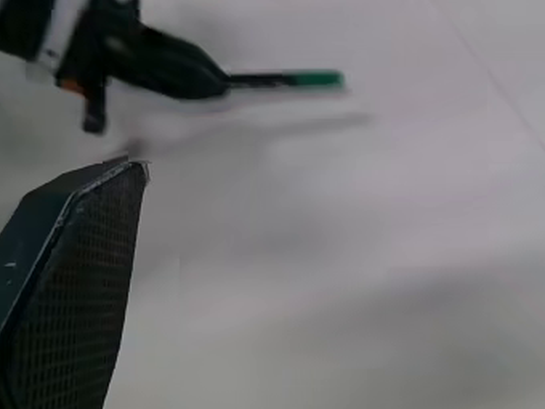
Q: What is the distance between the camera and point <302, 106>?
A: 42.1cm or so.
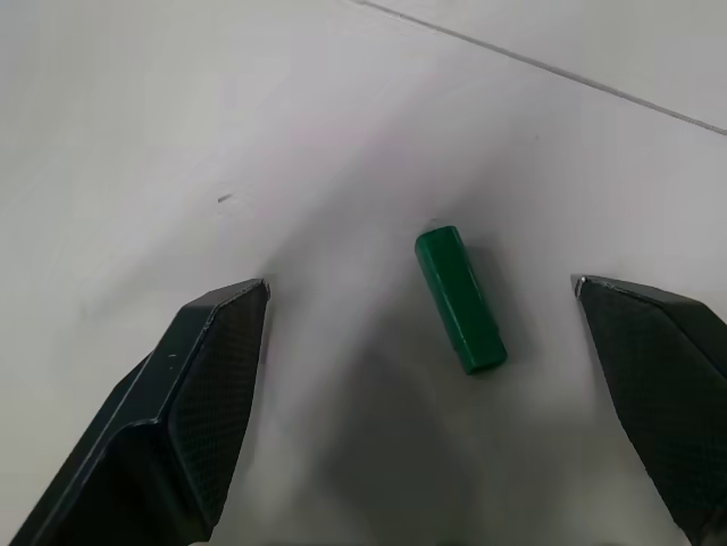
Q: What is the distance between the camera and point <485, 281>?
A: 10.6cm or so.
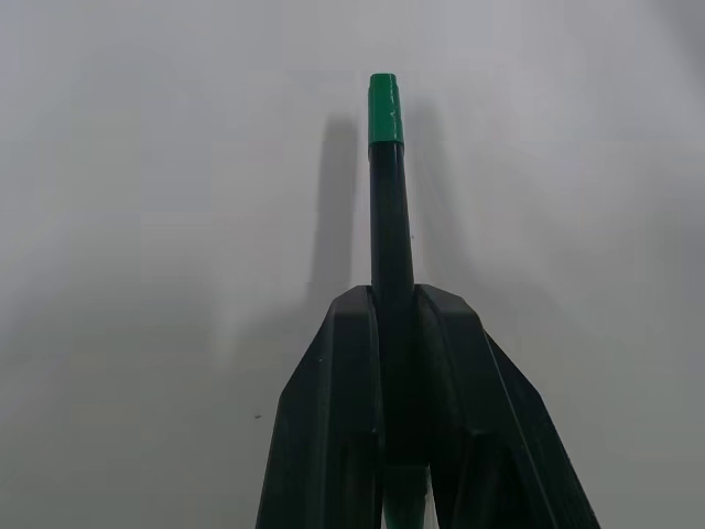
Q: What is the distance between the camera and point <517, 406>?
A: 6.2cm or so.
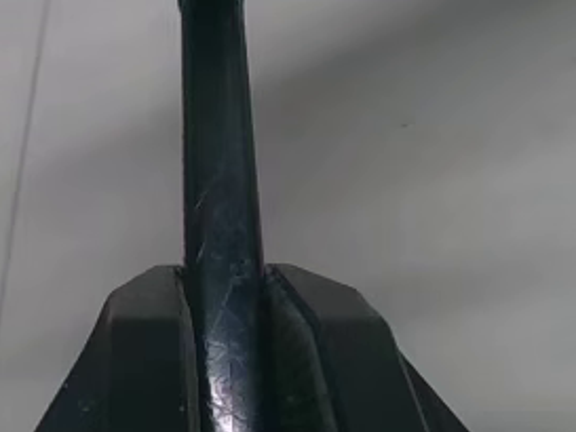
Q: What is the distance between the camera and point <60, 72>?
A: 33.0cm or so.
